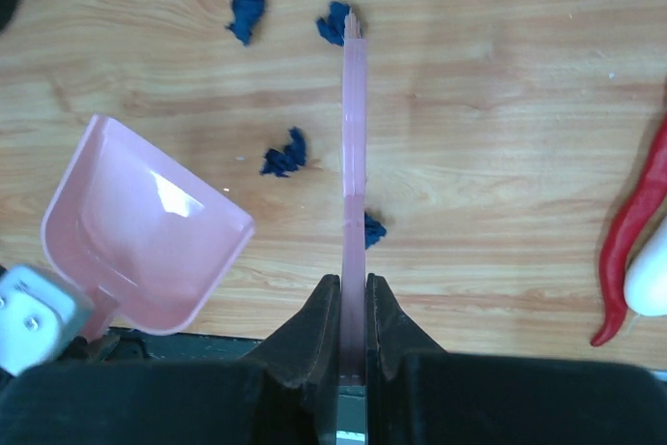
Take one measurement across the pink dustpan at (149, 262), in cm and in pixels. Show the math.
True size ~ 14.7 cm
Edges: (54, 195), (205, 301)
Apparent size = sqrt((205 - 54)**2 + (301 - 195)**2) = 184 px
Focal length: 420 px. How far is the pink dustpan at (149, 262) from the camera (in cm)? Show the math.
Depth = focal length * true size / apparent size = 420 * 14.7 / 184 = 33.6 cm
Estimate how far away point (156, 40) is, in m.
0.391
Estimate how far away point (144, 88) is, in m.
0.411
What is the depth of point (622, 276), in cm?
35.4
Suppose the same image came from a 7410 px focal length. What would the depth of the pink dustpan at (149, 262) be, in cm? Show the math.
Depth = focal length * true size / apparent size = 7410 * 14.7 / 184 = 592.0 cm
